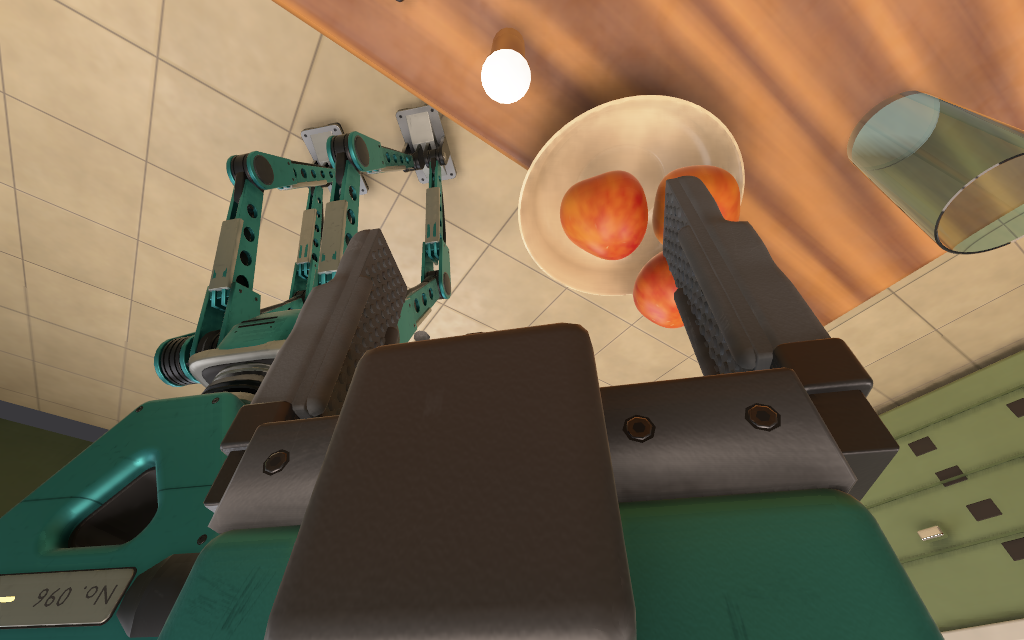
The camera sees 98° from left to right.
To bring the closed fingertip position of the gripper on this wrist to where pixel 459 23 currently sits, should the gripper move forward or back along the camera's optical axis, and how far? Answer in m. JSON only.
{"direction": "forward", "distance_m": 0.160}

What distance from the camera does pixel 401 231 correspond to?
146.3 cm

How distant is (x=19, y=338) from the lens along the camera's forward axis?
1.847 m

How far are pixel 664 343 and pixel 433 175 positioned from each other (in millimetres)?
1156

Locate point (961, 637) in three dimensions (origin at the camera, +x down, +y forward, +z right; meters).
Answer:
(1.087, 1.521, 1.539)

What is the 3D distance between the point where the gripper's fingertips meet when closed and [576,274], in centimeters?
27.5

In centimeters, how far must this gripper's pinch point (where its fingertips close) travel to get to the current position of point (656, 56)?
26.1

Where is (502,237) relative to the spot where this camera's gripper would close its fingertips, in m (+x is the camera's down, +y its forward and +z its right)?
(-0.245, 1.318, -0.036)

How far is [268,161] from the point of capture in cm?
88.6

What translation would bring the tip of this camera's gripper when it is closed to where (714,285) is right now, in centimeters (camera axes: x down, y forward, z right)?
(2.0, -5.4, 4.2)

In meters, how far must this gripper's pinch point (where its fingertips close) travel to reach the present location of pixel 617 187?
0.170

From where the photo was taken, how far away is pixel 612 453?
0.215 feet

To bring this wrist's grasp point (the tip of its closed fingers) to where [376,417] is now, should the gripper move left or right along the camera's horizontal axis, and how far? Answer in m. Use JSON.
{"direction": "left", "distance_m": 0.020}

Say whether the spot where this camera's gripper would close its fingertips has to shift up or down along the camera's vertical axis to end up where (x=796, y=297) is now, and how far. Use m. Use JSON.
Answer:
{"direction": "down", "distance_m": 0.024}

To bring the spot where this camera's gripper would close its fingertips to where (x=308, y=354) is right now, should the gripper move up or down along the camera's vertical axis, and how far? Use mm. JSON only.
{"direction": "down", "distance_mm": 37}

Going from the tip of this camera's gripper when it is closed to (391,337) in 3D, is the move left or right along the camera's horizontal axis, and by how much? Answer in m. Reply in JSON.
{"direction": "left", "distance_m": 0.043}

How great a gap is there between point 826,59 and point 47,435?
134.75 inches

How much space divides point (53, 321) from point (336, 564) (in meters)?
2.513

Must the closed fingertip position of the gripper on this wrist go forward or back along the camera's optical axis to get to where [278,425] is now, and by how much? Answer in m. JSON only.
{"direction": "back", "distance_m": 0.073}

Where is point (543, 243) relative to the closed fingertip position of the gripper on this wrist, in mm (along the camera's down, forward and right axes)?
(-42, 251, 25)
